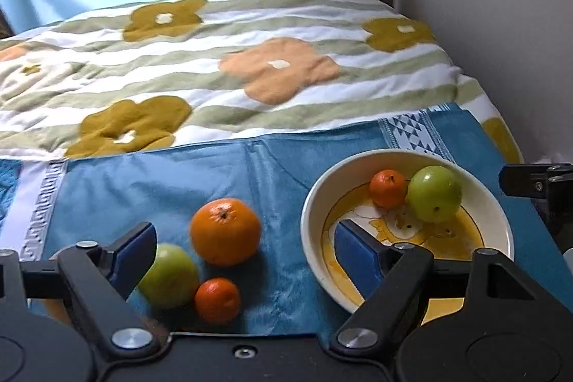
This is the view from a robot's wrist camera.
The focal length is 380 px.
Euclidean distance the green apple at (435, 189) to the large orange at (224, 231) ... 7.6 in.
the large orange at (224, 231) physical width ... 2.3 in.
